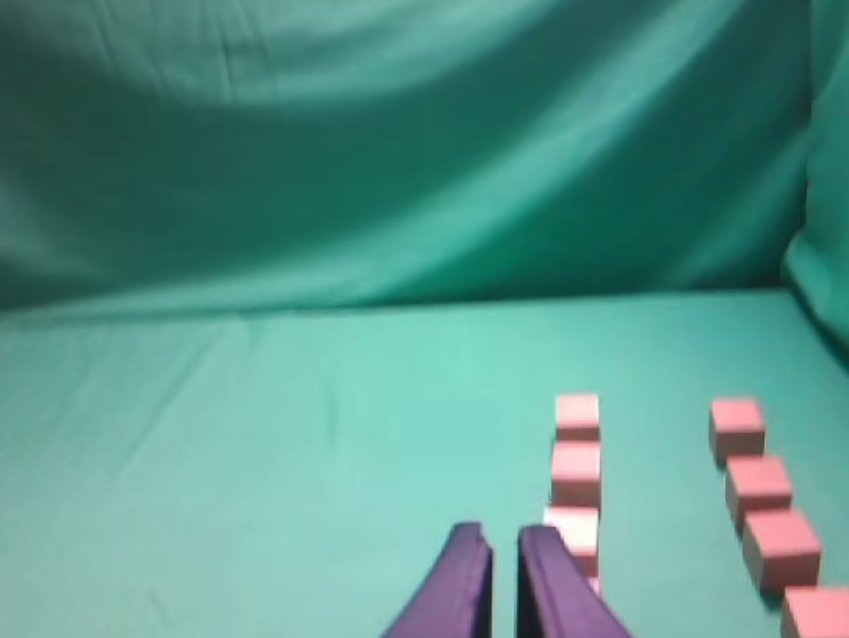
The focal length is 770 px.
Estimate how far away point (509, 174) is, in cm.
64.5
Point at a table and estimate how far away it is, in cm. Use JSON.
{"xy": [237, 471], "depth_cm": 51.0}
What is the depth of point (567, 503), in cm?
44.8
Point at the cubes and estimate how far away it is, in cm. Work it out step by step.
Position in the image: (758, 486)
Edges: (727, 498), (788, 474)
Size in pixels = sqrt((788 - 727)**2 + (498 - 474)**2) = 66 px
Actual size ~ 3.5 cm
Depth = focal length * actual size / size in pixels = 770 * 3.5 / 66 = 40.8 cm
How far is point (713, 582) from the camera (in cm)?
40.1
